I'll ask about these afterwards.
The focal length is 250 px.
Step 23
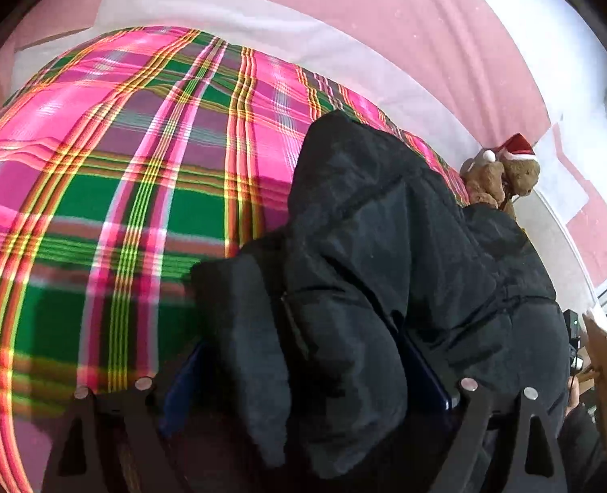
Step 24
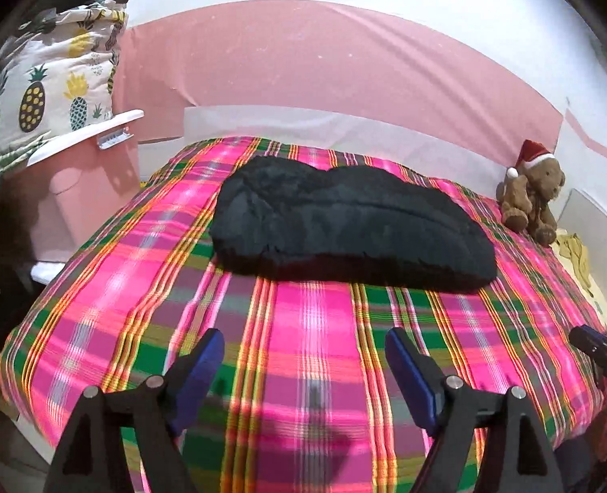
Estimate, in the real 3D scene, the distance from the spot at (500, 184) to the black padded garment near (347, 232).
about 41.6 in
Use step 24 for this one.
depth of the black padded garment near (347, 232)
about 12.4 in
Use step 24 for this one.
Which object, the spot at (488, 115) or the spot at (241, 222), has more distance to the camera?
the spot at (488, 115)
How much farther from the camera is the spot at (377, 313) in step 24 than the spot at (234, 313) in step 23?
8.9 in
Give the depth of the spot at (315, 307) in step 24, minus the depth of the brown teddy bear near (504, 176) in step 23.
-16.4 in
